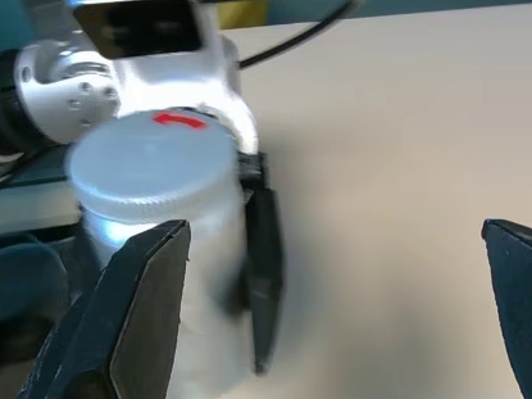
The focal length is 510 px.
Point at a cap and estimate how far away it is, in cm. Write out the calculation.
Location: (148, 167)
Edge pixels: (69, 174), (236, 159)
Span in pixels = √((236 − 69)² + (174 − 159)²) = 168 px
True span ≈ 5.2 cm
Distance from the camera = focal length × true span / span in pixels = 510 × 5.2 / 168 = 15.8 cm
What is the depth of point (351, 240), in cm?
39.9
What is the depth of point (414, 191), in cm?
43.9
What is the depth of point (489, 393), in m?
0.300
